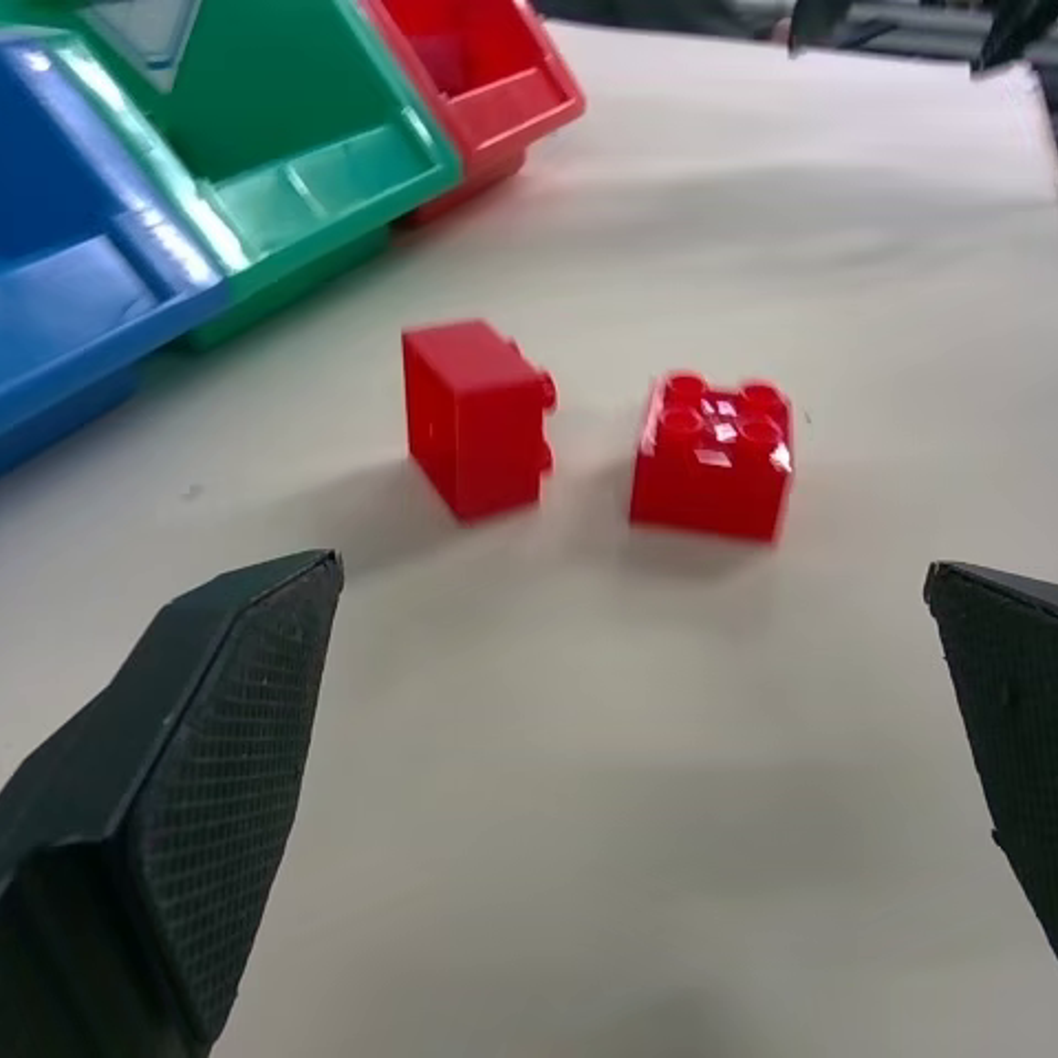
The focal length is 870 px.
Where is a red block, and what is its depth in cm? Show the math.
Position in the image: (717, 446)
Edges: (641, 442), (793, 467)
Span in the image = sqrt((793 - 641)^2 + (467 - 442)^2) = 154 px
Real span: about 3.1 cm
Depth = focal length * real span / span in the image = 870 * 3.1 / 154 = 17.5 cm
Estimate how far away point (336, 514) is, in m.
0.18
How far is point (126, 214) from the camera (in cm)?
19.3
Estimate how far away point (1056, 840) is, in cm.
7.5
